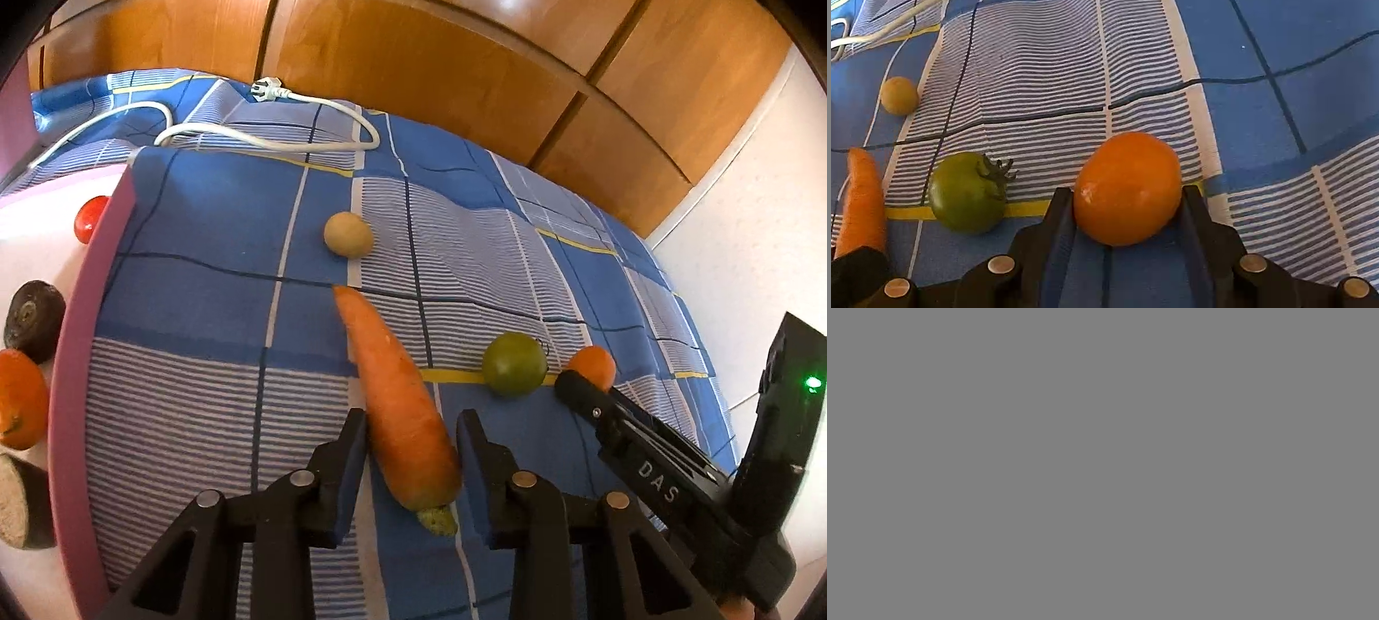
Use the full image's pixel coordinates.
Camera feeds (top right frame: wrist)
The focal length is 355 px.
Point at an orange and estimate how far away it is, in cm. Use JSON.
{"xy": [1128, 188], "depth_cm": 10.3}
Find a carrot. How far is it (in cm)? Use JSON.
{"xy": [860, 208], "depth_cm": 12.4}
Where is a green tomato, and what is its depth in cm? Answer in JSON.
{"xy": [968, 200], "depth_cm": 11.8}
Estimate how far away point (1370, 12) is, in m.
0.149
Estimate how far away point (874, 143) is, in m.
0.184
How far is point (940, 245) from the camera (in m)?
0.130
